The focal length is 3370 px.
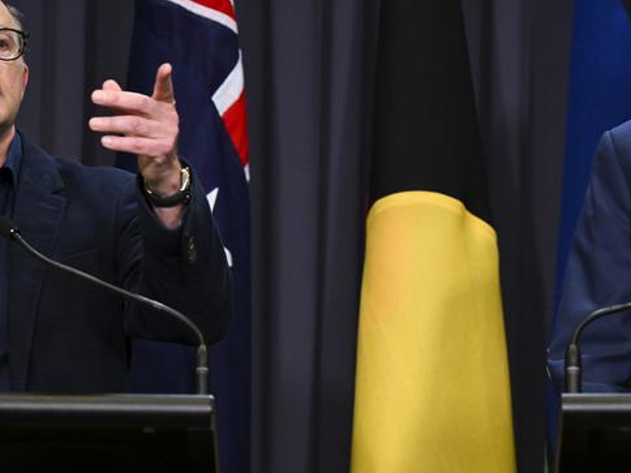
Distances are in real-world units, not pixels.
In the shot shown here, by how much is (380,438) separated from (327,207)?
1568 millimetres

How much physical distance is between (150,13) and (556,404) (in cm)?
156

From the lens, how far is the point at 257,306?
823 cm

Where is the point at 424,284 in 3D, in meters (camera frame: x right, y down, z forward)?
(0.22, 0.10, 6.90)

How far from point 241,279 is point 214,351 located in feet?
0.61

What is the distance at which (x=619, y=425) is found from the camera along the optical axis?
3.96 meters

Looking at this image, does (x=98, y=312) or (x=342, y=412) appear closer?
(x=98, y=312)

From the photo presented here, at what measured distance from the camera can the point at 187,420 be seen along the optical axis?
155 inches

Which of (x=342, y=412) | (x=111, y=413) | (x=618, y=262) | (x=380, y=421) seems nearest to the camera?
(x=111, y=413)

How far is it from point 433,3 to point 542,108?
0.92m

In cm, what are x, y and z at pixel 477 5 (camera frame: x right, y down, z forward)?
(40, -57, 837)

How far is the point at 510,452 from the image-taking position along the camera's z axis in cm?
693

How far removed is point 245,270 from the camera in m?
7.52

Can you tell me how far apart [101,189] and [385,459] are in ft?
3.84

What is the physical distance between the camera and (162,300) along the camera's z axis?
5.12 metres

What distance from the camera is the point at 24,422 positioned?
3.99 meters

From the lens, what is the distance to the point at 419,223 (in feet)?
23.1

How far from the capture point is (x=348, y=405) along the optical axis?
811cm

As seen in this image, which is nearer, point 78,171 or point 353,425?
point 78,171

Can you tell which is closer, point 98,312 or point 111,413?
point 111,413

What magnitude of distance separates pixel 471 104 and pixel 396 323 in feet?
2.52

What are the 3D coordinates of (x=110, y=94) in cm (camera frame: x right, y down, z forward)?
(-28, -19, 460)

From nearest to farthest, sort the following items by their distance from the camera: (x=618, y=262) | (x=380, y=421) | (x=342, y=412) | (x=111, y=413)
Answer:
(x=111, y=413)
(x=618, y=262)
(x=380, y=421)
(x=342, y=412)
